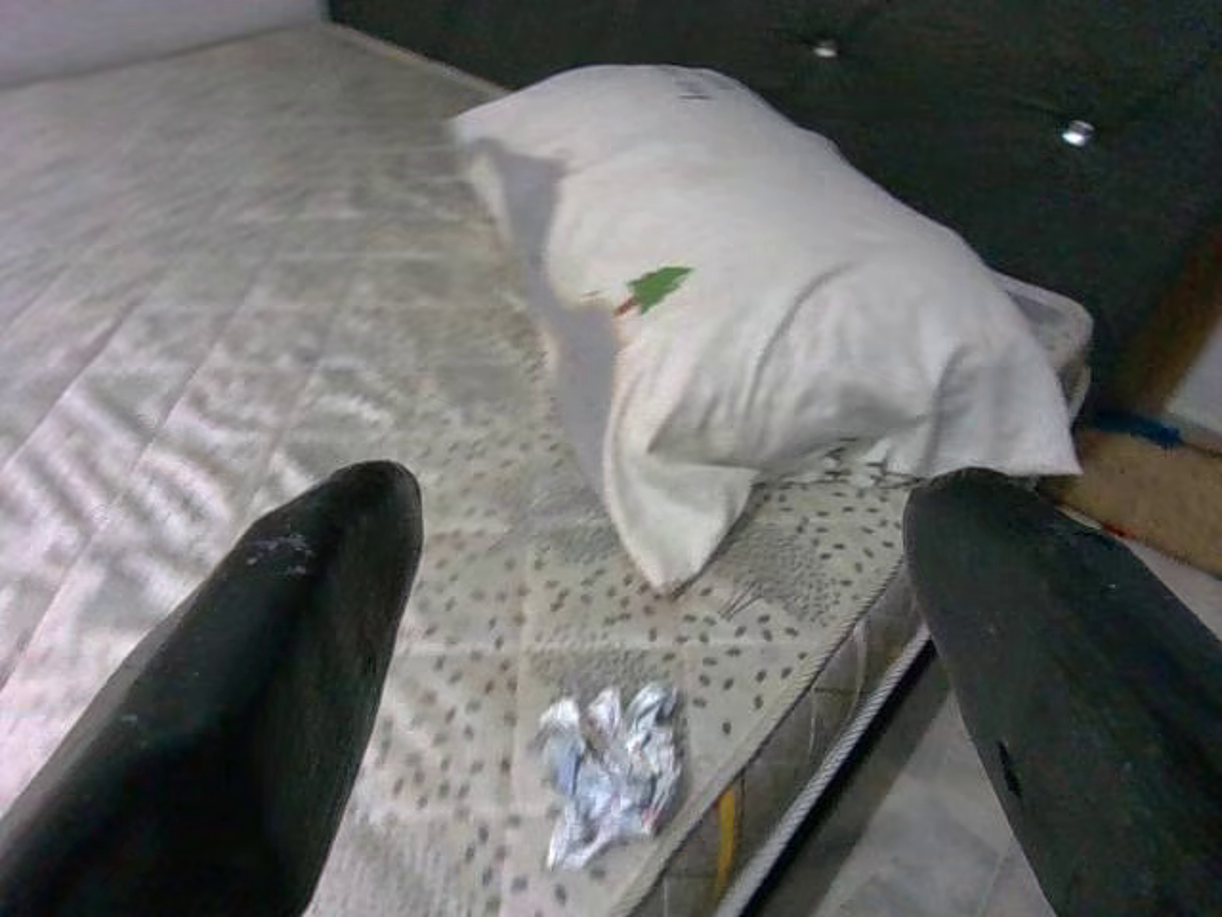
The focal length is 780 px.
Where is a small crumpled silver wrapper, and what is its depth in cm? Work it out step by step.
Location: (610, 770)
Endpoints: (604, 690), (617, 843)
Apparent size = √((617 - 604)² + (843 - 690)²) = 154 px
Real size ≈ 7.5 cm
Depth = focal length · real size / apparent size = 780 · 7.5 / 154 = 38.0 cm
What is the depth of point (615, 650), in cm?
46.5
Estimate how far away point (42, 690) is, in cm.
43.2
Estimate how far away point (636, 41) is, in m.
0.929
